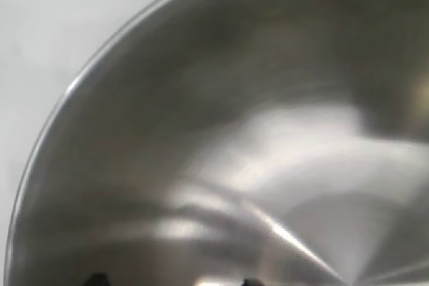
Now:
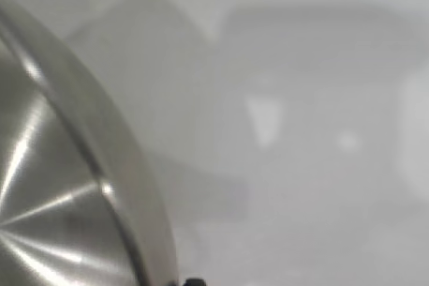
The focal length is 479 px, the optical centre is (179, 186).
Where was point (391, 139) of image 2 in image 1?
out of view
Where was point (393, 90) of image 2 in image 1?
out of view
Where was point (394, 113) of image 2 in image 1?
out of view
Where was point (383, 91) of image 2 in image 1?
out of view
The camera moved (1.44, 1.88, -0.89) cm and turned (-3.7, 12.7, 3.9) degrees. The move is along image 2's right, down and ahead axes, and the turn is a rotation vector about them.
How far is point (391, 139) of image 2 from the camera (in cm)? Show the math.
Match in image 1: out of view, so can't triangulate
Estimated depth ≈ 23.6 cm
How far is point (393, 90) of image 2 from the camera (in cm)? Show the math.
Match in image 1: out of view, so can't triangulate
Estimated depth ≈ 23.2 cm
